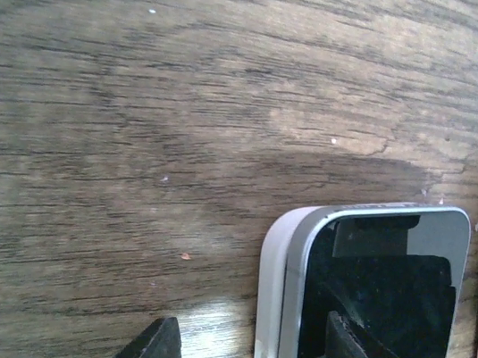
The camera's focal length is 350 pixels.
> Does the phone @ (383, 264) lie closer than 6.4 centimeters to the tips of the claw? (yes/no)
yes
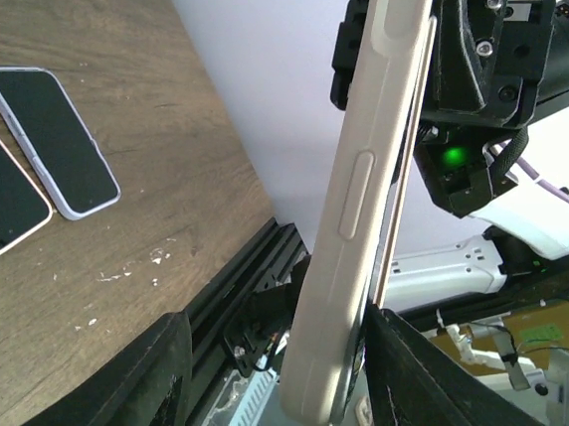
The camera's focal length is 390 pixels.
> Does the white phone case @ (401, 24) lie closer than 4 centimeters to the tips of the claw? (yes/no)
no
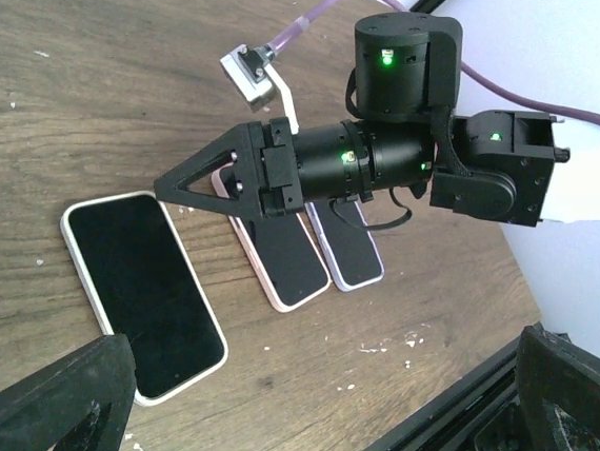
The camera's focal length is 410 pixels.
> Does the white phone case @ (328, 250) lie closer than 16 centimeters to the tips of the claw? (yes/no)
no
